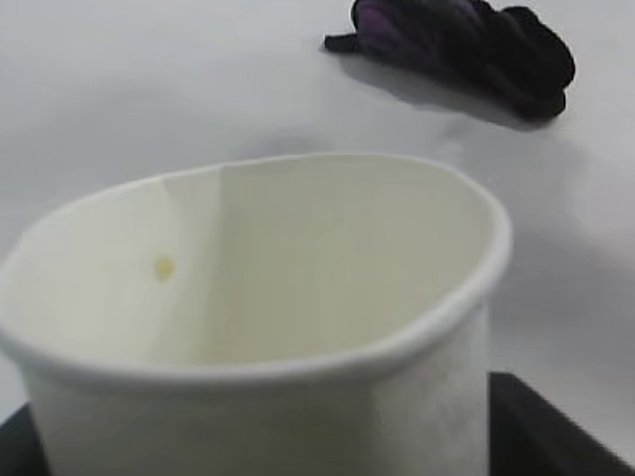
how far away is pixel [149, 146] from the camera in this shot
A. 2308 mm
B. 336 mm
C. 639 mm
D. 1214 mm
B
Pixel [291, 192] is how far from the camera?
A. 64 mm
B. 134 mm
B
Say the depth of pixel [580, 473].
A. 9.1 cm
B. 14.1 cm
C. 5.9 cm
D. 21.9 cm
A
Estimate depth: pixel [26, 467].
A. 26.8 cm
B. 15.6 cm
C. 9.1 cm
C
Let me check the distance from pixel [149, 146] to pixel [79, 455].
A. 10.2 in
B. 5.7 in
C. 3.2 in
A
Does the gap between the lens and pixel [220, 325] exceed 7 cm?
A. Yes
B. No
A
